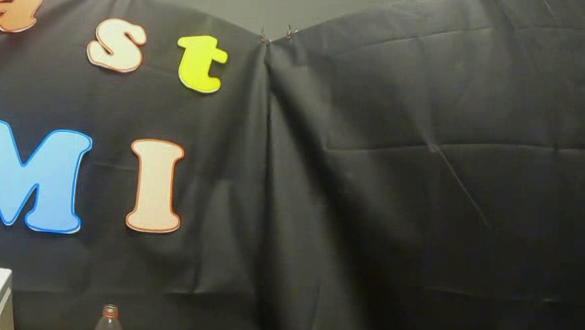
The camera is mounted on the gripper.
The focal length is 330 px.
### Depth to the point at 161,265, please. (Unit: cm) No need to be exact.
Approximately 78 cm.

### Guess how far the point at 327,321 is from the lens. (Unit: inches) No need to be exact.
Approximately 29 in.

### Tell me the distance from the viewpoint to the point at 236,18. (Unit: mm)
Approximately 1254 mm.

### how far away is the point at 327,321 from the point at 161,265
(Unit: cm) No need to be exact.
Approximately 49 cm.

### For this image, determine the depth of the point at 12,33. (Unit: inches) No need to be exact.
Approximately 22 in.

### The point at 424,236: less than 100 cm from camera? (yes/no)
Yes.

